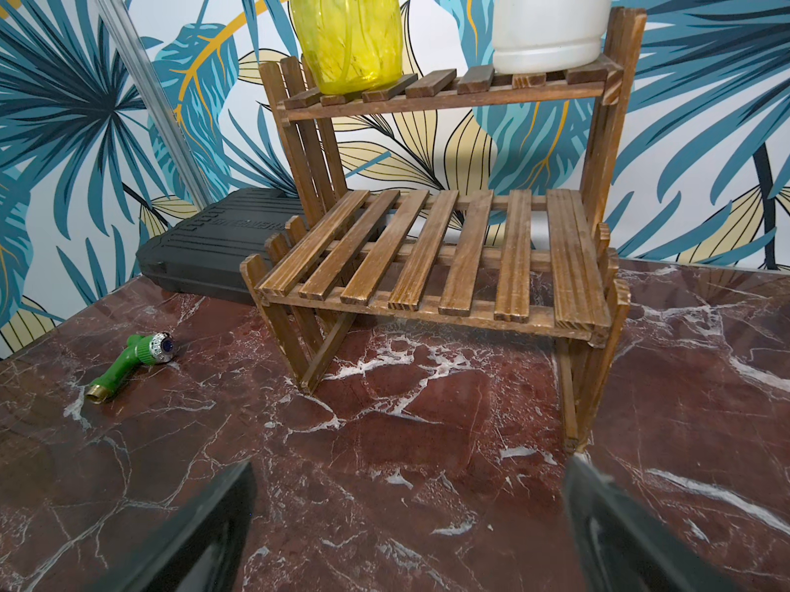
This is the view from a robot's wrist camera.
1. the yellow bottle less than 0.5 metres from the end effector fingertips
Yes
